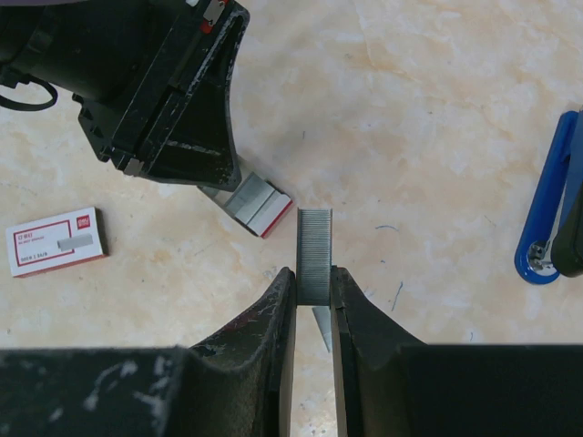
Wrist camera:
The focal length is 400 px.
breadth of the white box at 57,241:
4.0cm
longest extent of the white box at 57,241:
7.0cm
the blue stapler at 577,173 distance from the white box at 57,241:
39.5cm
